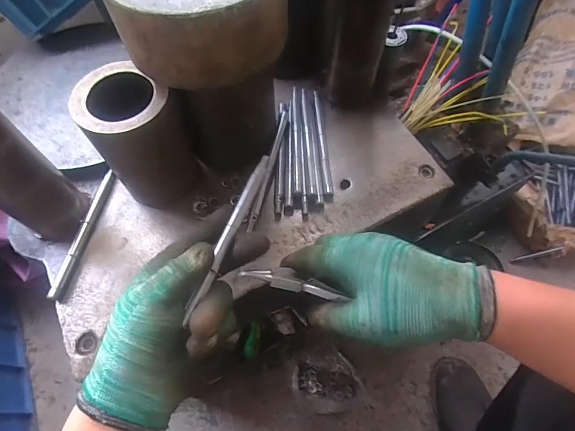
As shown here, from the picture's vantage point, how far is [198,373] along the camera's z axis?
73.6cm

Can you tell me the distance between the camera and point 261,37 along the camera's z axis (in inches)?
11.46

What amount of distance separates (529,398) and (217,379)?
0.541 metres

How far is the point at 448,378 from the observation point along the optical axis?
71.0 centimetres

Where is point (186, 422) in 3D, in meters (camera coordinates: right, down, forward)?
(-0.194, 0.398, 0.703)

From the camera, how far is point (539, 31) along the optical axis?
0.846 metres

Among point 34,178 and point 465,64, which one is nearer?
point 34,178

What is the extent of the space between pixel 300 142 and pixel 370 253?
0.214 meters

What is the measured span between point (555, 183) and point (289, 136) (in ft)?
2.443

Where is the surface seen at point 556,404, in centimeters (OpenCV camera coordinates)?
(26.6, 18.7, 36.1)

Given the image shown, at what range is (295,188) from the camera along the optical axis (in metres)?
0.424

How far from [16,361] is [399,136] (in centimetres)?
88.5

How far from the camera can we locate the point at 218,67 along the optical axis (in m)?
0.287

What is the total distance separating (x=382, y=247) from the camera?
28.5 centimetres

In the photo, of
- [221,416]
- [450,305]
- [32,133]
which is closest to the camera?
[450,305]

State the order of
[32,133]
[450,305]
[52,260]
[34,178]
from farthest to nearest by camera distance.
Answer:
[32,133], [52,260], [34,178], [450,305]

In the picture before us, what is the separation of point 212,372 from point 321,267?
1.803 ft

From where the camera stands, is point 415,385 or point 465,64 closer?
point 465,64

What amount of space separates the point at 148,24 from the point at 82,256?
0.865ft

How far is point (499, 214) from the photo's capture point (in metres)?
0.967

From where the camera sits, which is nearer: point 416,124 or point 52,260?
point 52,260

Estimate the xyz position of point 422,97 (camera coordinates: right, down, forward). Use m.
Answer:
(0.206, -0.179, 0.556)

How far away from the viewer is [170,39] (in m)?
0.266
